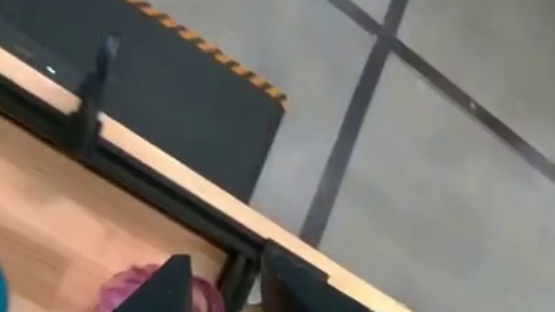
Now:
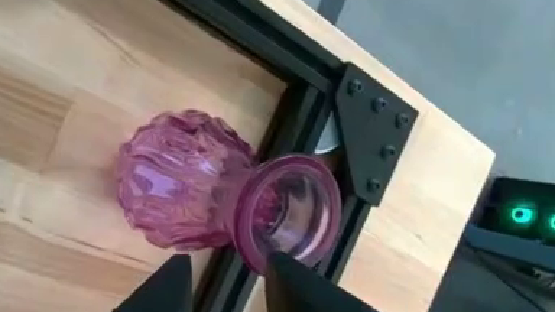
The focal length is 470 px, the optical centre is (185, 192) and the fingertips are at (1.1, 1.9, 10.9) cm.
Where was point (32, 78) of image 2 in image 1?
[48, 244]
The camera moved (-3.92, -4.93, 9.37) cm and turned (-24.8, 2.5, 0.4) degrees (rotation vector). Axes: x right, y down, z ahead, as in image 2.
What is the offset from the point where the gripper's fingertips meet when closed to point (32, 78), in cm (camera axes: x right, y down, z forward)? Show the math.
In image 1: (48, 244)
Lens distortion: small
With the camera's turn undone = (48, 244) rotated by (24.8, -2.5, -0.4) degrees = (18, 35)
Parallax in y = 35 - 78 = -43 px
Pixels from centre = 35 - 192 = -157 px
Depth = (focal length * move down - pixels from centre * move ahead) / parallax = (470 * (-4.93) - (-157) * 9.37) / (-43) = (-2317.1 - (-1471.09)) / (-43) = -846.01 / (-43) = 19.7 cm
Right of the camera = (x - centre x) * depth / focal length = (32 - 185) * 19.7 / 470 = -6.4 cm
Down from the camera = (y - centre y) * depth / focal length = (78 - 192) * 19.7 / 470 = -4.8 cm
Offset = (right, down, depth) - fingertips = (-6.4, -4.8, 19.7) - (1.1, 1.9, 10.9) = (-7.5, -6.7, 8.8) cm
Between the fingers? no
